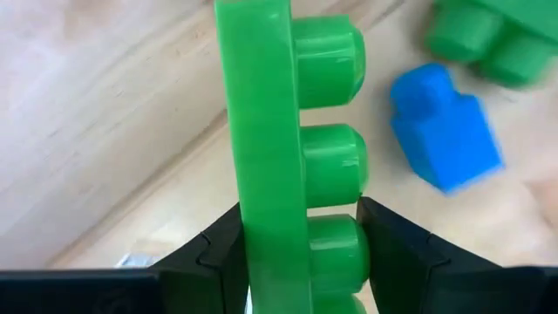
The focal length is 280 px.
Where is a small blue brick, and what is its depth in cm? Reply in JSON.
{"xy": [438, 121], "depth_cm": 13.2}
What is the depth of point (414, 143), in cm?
13.7
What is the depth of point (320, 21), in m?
0.081
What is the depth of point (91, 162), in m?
0.166
